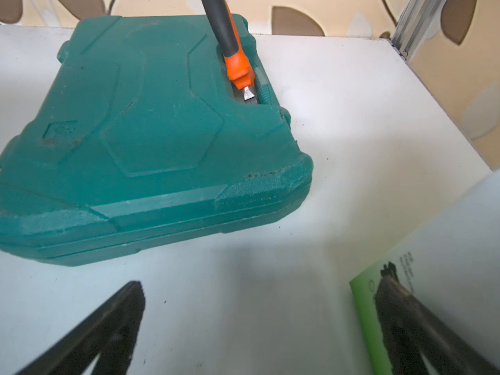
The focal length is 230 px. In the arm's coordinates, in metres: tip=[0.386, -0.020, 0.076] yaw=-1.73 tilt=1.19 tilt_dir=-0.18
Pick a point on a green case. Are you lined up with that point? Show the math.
Green case: pixel (144, 162)
Going straight down, the gripper lands at: (250, 325)
Error right in the picture ~ -0.067 m
Error up in the picture ~ 0.066 m
Picture right, in the arm's axes = (cos(yaw), sin(yaw)) = (cos(-1.73), sin(-1.73)) = (-0.159, -0.987)
Picture up, in the arm's axes = (-sin(yaw), cos(yaw)) = (0.987, -0.159)
Move = error right * picture right + error up * picture up = -0.067 * (-0.159, -0.987) + 0.066 * (0.987, -0.159) = (0.076, 0.056) m
New position = tip + move = (0.386, -0.020) + (0.076, 0.056) = (0.462, 0.036) m
Distance to move = sqrt(0.076**2 + 0.056**2) = 0.094 m
Lined up (within 0.02 m)? 0.094 >= 0.02, so no
